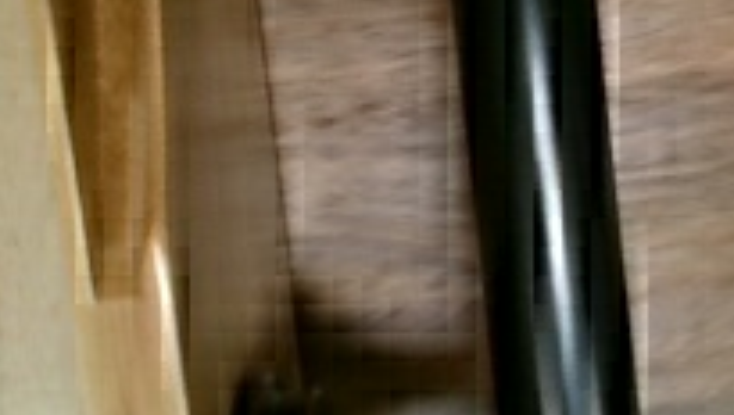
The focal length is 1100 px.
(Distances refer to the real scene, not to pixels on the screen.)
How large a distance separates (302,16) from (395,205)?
0.142 feet

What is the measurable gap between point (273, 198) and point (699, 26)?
0.093 metres

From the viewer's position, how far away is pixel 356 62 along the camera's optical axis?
0.741 feet

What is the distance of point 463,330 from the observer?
231 mm

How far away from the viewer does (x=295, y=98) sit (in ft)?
0.748

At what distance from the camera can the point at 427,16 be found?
0.223m

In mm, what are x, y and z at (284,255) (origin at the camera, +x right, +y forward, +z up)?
(-16, 222, -9)

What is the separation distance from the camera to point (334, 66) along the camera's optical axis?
226 millimetres

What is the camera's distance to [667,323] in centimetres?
22.8

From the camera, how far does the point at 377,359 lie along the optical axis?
0.234m

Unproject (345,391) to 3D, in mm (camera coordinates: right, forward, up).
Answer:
(-4, 235, -38)

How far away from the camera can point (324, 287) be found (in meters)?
0.233

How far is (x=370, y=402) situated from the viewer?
23.5cm

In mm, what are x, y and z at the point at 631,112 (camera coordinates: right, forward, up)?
(54, 222, 19)
